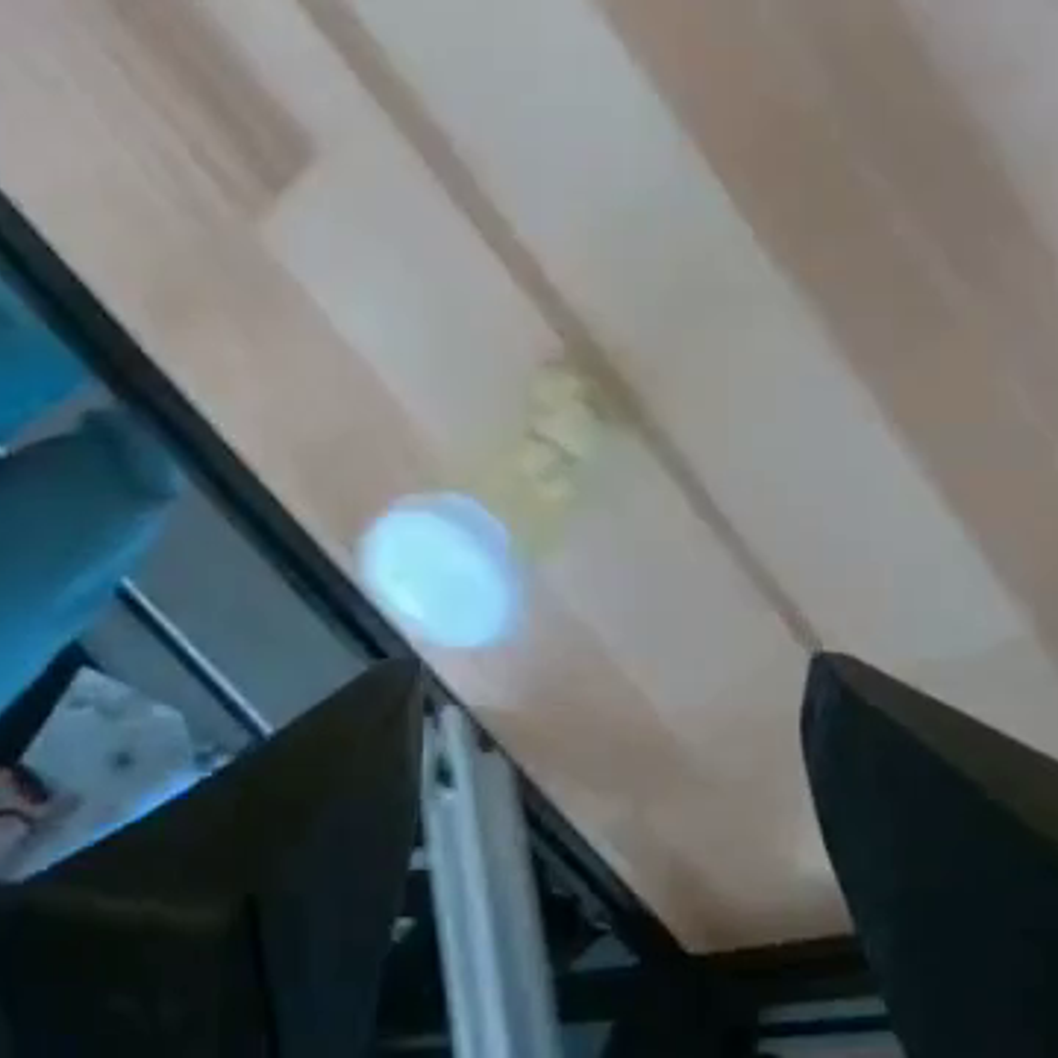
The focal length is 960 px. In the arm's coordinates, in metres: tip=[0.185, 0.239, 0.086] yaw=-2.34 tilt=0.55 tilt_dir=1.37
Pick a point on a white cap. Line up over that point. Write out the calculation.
White cap: at (442, 577)
Where the gripper would land: (811, 383)
Error right in the image ≈ -0.038 m
Error up in the image ≈ -0.013 m
Image right, in the arm's axes = (cos(yaw), sin(yaw)) = (cos(-2.34), sin(-2.34)) = (-0.696, -0.718)
Image up, in the arm's axes = (-sin(yaw), cos(yaw)) = (0.718, -0.696)
Move = error right × image right + error up × image up = -0.038 × (-0.696, -0.718) + (-0.013) × (0.718, -0.696) = (0.017, 0.036) m
Goal = tip + move = (0.185, 0.239) + (0.017, 0.036) = (0.202, 0.275) m
Distance to move = √(0.017² + 0.036²) = 0.040 m
Lined up to begin with (within 0.02 m)? 0.040 ≥ 0.02, so no
